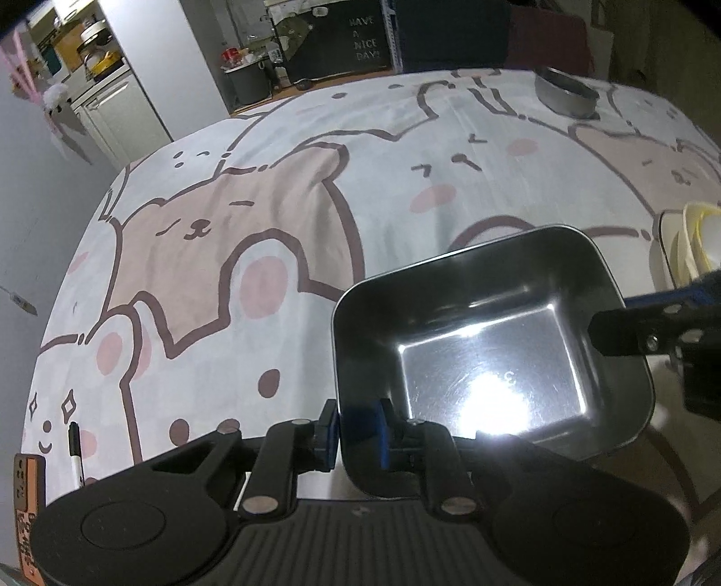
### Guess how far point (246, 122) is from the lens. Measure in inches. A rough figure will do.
18 inches

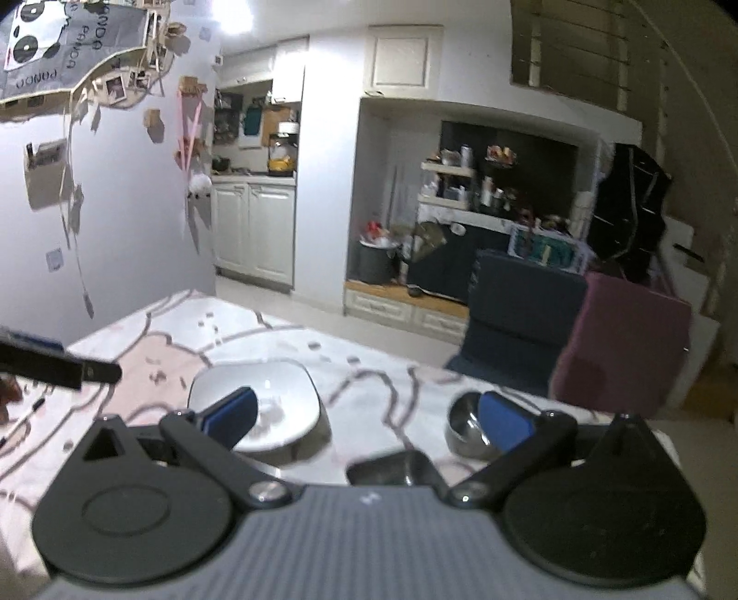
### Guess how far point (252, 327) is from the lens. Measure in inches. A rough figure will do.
28 inches

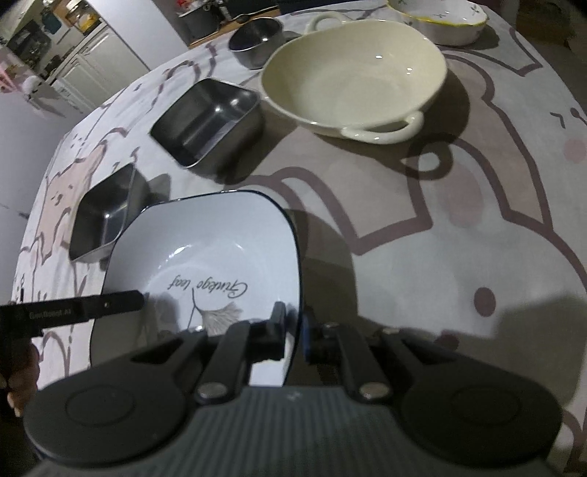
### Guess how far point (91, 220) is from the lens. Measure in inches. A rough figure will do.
12 inches

